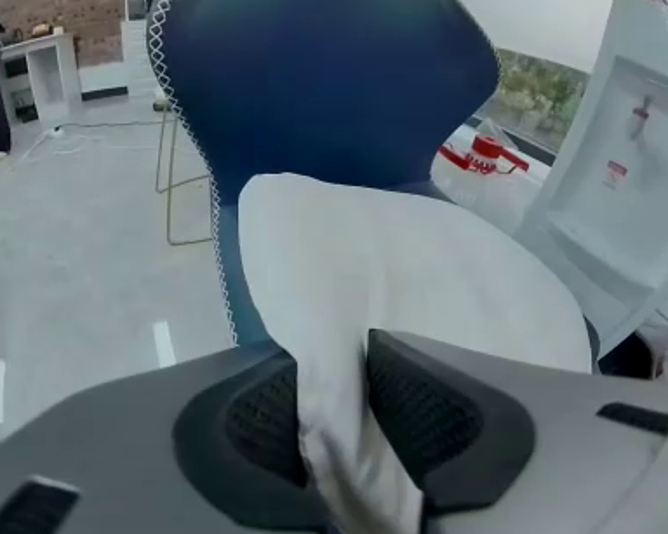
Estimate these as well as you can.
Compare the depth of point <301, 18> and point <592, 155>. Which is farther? point <592, 155>
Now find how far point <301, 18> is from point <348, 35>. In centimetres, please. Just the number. 5.9
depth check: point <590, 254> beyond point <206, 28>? yep
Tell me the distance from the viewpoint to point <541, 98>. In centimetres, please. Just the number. 84.1
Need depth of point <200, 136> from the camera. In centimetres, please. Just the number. 23.8
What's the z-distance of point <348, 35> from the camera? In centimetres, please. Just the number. 21.8
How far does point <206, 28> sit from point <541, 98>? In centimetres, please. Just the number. 138.7
